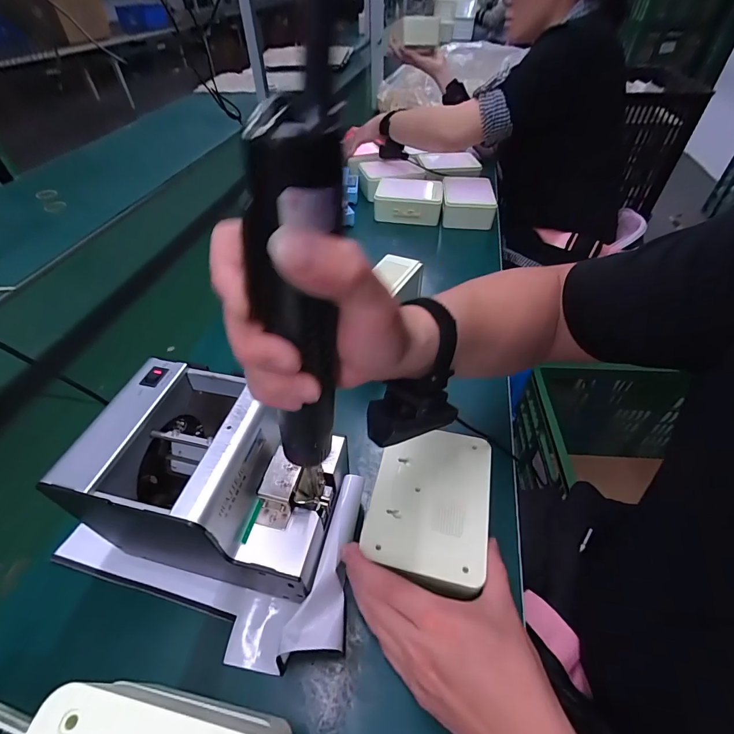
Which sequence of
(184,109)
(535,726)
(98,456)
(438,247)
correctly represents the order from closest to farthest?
(535,726) → (98,456) → (438,247) → (184,109)

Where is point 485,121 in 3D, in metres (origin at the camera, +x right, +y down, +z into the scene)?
(0.220, -0.454, 0.704)

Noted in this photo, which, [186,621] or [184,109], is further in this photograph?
[184,109]

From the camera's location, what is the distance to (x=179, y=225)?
1.093 m

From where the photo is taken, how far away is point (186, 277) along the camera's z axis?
0.611 metres

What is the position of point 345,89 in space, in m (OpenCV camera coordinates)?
(-0.121, -1.589, 2.183)

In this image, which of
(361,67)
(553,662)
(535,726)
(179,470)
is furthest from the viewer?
(361,67)

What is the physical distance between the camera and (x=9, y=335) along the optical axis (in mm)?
572

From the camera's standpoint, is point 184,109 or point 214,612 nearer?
point 214,612

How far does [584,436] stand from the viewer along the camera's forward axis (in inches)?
44.17

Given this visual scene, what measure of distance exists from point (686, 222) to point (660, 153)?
4.038 ft

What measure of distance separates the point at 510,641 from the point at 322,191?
29.6cm

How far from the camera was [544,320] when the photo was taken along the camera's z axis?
338 millimetres

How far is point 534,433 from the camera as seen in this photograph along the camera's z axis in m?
0.951

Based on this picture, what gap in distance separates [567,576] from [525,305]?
29.3 cm

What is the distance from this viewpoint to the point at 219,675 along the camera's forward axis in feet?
0.970

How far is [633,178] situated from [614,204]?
0.316ft

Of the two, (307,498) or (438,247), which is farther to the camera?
(438,247)

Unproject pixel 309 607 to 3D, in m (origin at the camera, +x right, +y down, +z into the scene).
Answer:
(-0.046, 0.192, 0.304)

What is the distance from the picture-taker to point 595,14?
2.326 feet

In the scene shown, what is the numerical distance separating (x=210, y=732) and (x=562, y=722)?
0.669 ft

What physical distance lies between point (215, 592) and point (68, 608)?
0.121 metres

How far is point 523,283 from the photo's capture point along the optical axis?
1.114ft
